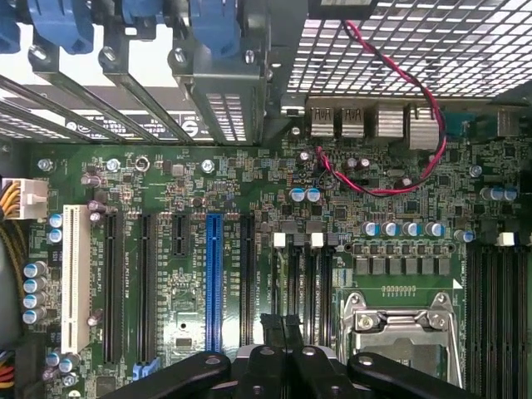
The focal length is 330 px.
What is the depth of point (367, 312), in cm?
20.2
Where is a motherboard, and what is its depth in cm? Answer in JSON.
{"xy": [202, 240], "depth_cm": 20.4}
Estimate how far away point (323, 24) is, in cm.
10.3
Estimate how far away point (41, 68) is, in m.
0.096
